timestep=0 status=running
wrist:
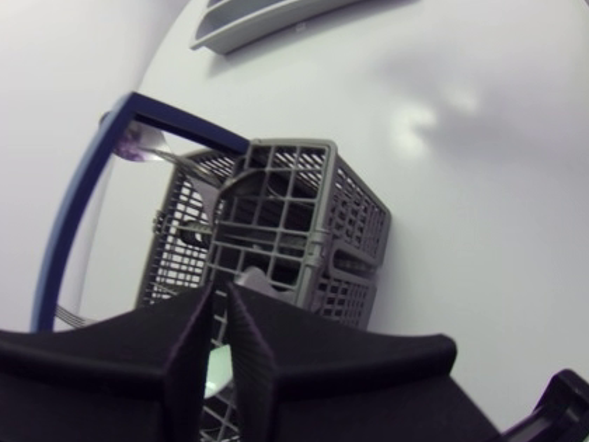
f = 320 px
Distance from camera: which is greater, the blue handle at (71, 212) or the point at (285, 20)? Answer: The point at (285, 20).
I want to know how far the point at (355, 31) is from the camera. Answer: 0.332 meters.
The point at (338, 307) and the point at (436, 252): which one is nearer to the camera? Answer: The point at (338, 307).
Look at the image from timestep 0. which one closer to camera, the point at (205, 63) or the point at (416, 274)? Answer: The point at (416, 274).
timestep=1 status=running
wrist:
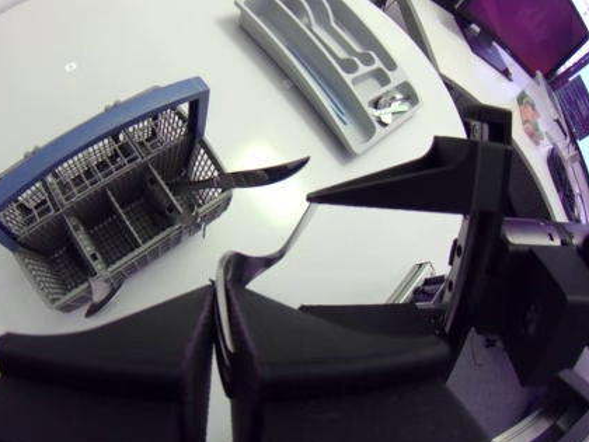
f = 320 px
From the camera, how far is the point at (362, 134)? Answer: 0.564 meters.
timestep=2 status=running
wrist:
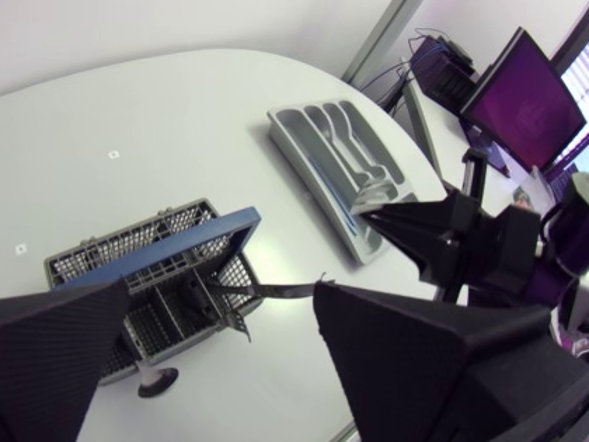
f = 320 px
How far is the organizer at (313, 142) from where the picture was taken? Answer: 0.675 meters.
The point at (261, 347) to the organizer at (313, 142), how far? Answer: 0.430 meters.
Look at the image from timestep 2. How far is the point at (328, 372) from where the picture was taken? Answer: 0.487 meters.
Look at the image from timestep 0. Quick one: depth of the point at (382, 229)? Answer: 0.246 meters.
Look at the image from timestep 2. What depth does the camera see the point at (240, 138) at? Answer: 0.632 meters.
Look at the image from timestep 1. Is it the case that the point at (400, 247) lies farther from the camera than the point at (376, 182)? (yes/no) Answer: Yes.
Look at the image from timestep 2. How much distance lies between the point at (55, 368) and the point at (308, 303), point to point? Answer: 0.494 meters.
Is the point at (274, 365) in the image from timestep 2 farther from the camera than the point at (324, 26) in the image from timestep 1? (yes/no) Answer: No.
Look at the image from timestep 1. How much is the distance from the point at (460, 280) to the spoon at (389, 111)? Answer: 0.542 meters.
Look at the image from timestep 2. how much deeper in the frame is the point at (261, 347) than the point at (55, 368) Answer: 0.406 meters.
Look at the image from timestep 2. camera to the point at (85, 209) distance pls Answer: 0.420 meters.
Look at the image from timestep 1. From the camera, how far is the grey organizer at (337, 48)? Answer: 0.612 meters.
